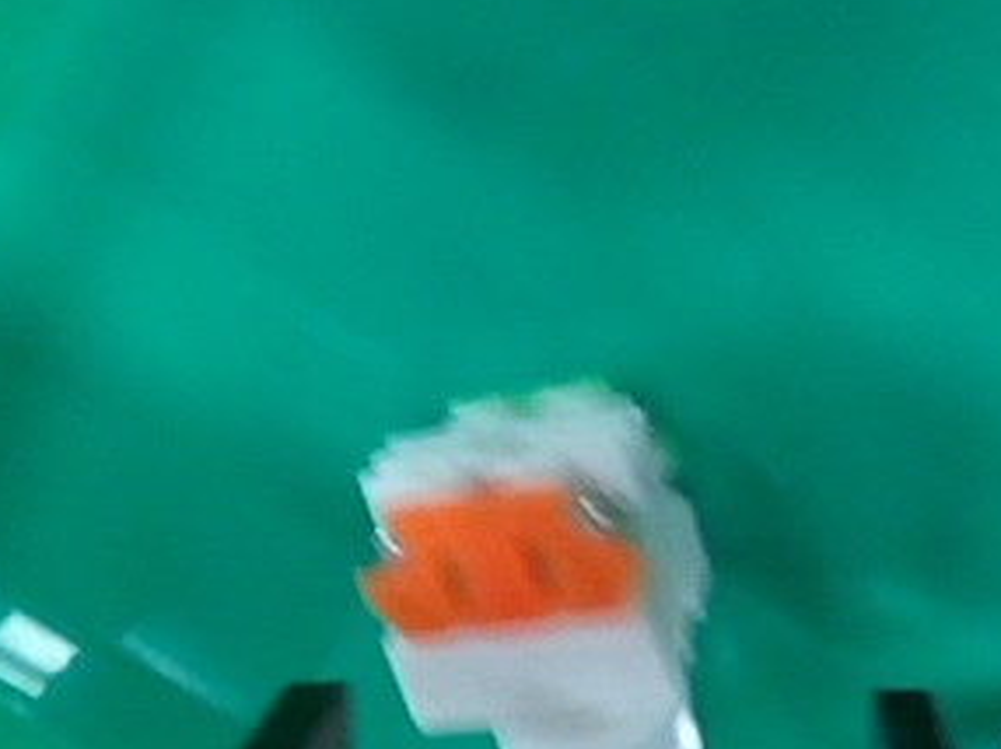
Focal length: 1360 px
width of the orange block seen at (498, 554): 0.7 inches
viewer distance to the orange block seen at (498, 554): 6.6 inches
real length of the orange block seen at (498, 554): 1.4 inches
